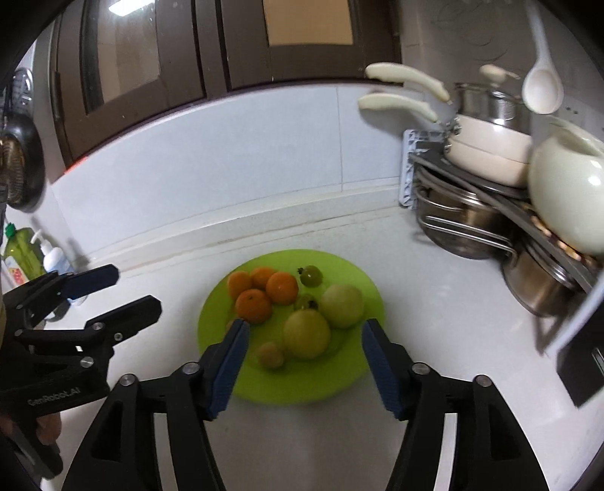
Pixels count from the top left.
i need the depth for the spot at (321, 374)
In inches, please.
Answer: 8.1 inches
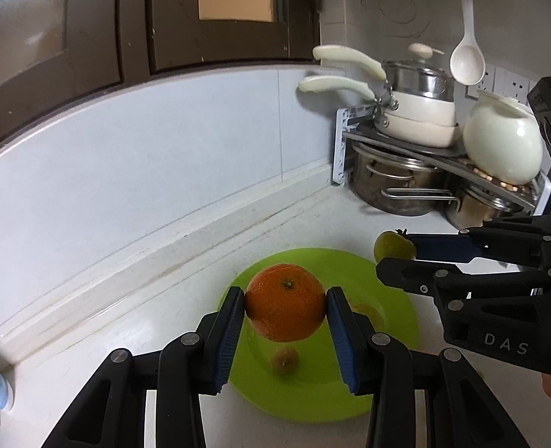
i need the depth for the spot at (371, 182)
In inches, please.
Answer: 16.5 inches
